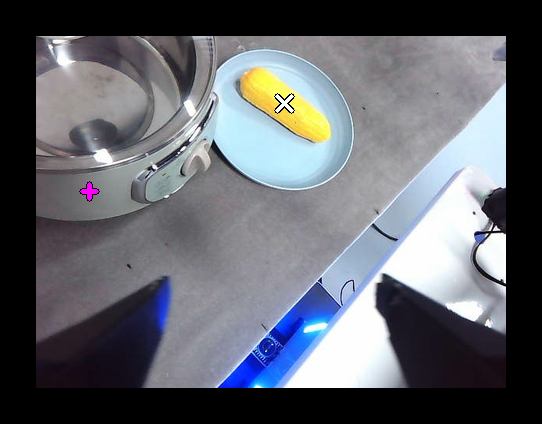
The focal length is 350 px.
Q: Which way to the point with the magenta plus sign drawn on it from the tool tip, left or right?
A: The point with the magenta plus sign drawn on it? left.
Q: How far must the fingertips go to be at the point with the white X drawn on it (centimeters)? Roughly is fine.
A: I estimate 36 cm.
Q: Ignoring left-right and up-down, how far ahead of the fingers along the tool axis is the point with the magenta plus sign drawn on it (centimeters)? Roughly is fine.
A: The point with the magenta plus sign drawn on it: 16 cm.
